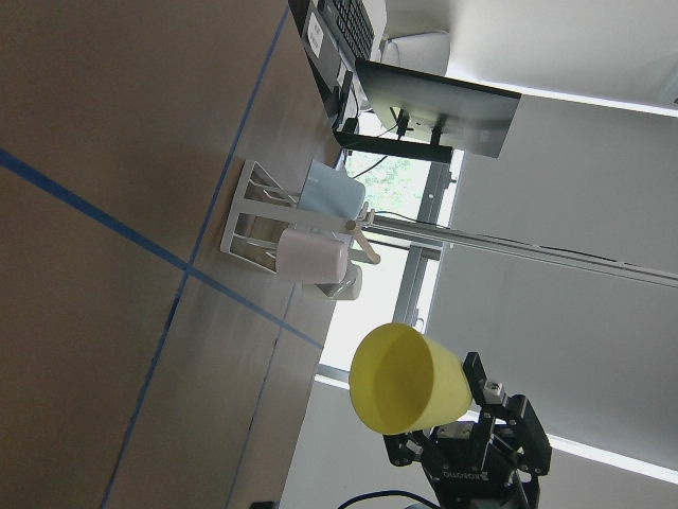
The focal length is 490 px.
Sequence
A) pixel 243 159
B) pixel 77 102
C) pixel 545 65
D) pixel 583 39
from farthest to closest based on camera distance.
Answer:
pixel 545 65 → pixel 583 39 → pixel 243 159 → pixel 77 102

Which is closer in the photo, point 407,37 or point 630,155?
point 407,37

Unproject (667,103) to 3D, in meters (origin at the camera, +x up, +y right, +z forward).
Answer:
(0.779, 1.662, 2.480)

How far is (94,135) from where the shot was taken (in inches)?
16.06

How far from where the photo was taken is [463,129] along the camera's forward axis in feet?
3.727

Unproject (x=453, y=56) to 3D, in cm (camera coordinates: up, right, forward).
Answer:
(104.1, 59.4, 255.6)

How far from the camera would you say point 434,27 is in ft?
7.822

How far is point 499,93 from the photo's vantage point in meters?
0.891

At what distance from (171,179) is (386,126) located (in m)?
0.863

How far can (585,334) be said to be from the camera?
2.377 m

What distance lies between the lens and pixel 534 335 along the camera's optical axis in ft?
7.944

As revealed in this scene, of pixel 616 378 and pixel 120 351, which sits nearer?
pixel 120 351

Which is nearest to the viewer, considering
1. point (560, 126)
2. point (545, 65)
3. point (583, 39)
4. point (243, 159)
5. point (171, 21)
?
point (171, 21)

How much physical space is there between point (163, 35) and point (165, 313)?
295mm

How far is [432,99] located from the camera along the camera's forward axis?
99.5cm

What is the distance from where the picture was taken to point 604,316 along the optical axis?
7.800 feet

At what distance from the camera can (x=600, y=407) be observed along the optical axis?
2.301 metres

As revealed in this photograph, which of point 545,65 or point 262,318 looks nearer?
point 262,318

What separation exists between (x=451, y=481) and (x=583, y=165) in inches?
101.24

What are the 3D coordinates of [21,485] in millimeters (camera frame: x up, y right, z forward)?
(-191, -267, 410)

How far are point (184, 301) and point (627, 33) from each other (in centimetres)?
232.2

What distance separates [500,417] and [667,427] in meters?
2.370

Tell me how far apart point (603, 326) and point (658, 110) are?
3.879ft
